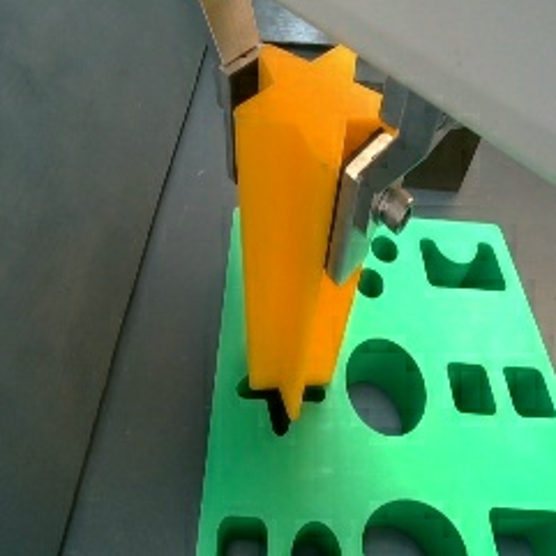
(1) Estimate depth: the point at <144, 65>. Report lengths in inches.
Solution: Looks like 16.2 inches.
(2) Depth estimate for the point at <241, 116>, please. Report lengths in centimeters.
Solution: Approximately 13.2 centimeters.
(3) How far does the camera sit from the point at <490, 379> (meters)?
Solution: 0.243 meters.
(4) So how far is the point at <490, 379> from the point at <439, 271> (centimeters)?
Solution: Straight line: 8.3 centimeters.
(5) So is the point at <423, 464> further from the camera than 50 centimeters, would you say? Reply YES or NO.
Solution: NO
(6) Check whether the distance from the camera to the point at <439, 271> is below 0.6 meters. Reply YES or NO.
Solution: YES
